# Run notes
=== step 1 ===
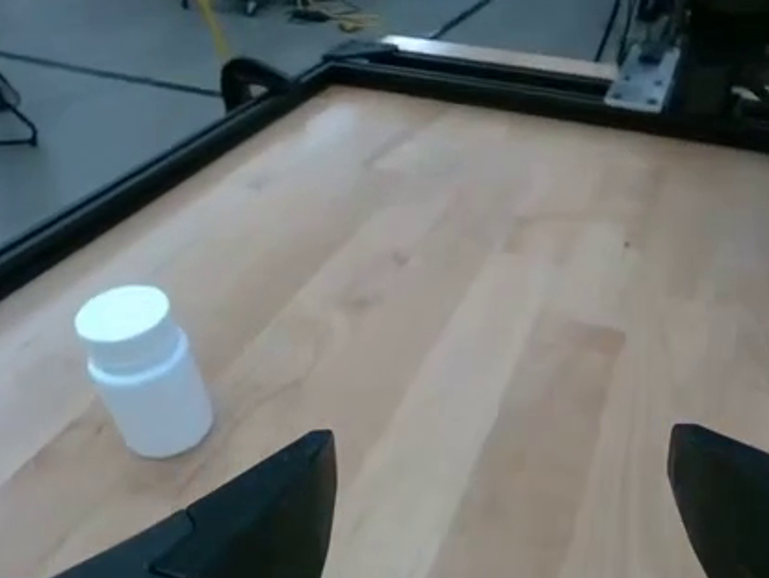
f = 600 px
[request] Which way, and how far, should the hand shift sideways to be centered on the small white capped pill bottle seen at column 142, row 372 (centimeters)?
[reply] Around 13.1cm left.
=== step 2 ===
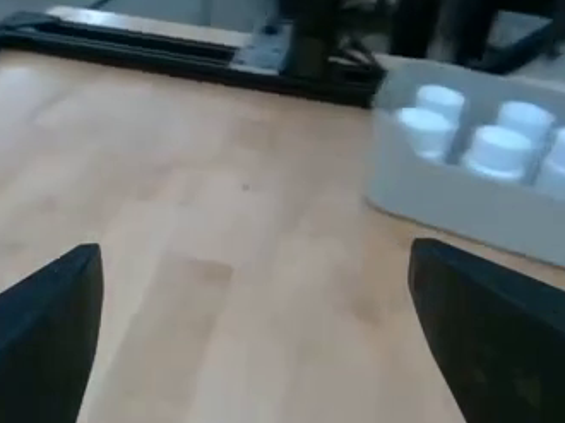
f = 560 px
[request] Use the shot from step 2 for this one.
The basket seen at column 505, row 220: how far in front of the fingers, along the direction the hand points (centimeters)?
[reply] That'd be 24.6cm.
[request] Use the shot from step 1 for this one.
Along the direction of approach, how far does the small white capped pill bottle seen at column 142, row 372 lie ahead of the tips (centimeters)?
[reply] About 12.4cm.
